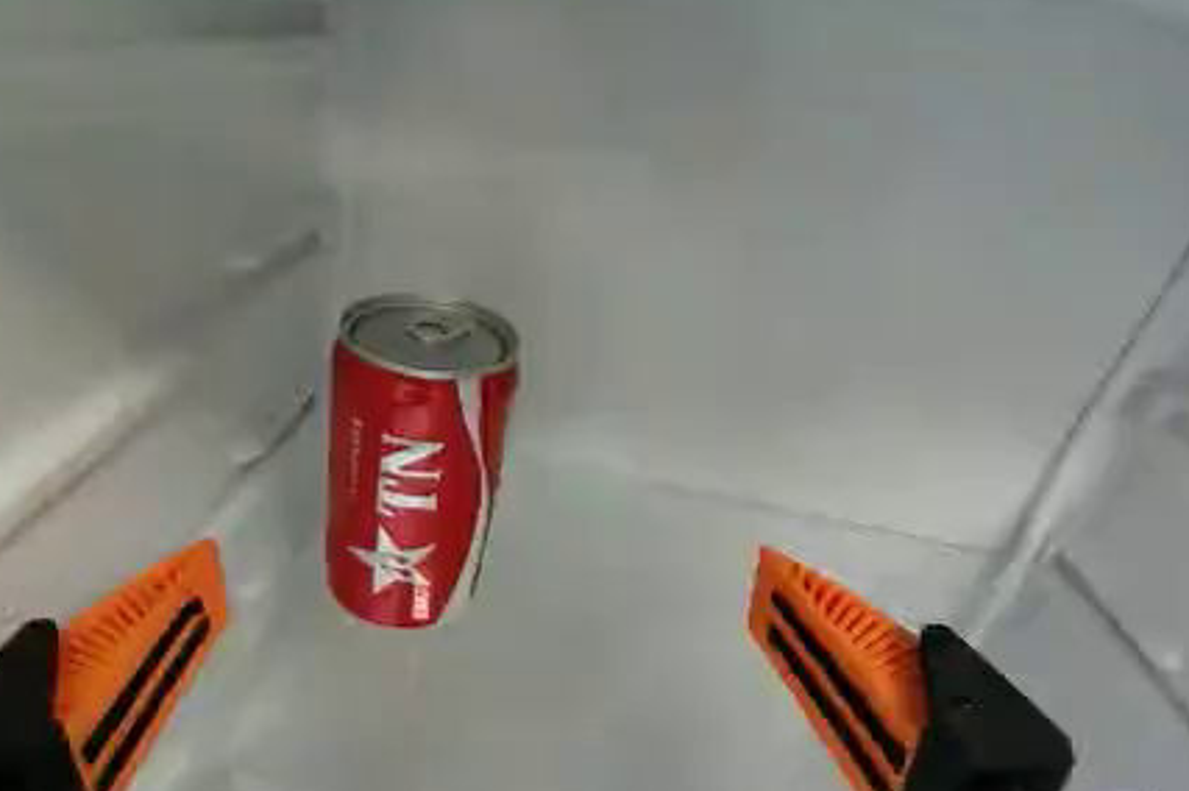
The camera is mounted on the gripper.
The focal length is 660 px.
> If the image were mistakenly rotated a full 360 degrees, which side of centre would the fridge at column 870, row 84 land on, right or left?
right
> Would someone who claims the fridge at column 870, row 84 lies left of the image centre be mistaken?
yes
